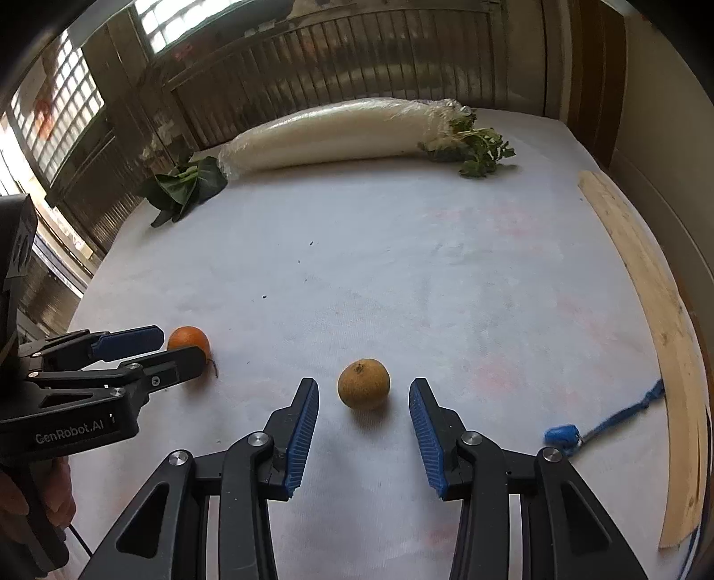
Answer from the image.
3.5 centimeters of clearance, enough for the small brown longan near 363,383? True or false?

True.

Depth to the small brown longan near 363,383, please. Measure in cm.

12 centimeters.

